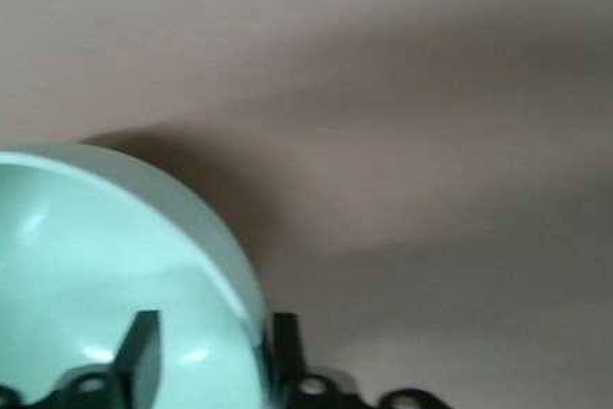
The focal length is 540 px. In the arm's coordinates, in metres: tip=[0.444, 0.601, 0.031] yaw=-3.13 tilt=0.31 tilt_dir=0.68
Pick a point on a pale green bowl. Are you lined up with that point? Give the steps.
Pale green bowl: pixel (7, 265)
Where the gripper would land: (238, 301)
Error right in the image ≈ -0.081 m
Error up in the image ≈ 0.011 m
Image right, in the arm's axes = (cos(yaw), sin(yaw)) = (cos(-3.13), sin(-3.13)) = (-1.000, -0.012)
Image up, in the arm's axes = (-sin(yaw), cos(yaw)) = (0.012, -1.000)
Move = error right × image right + error up × image up = -0.081 × (-1.000, -0.012) + 0.011 × (0.012, -1.000) = (0.081, -0.010) m
New position = tip + move = (0.444, 0.601) + (0.081, -0.010) = (0.525, 0.591) m
Length of the move = √(0.081² + (-0.010)²) = 0.082 m
Lined up (within 0.02 m)? 0.082 ≥ 0.02, so no
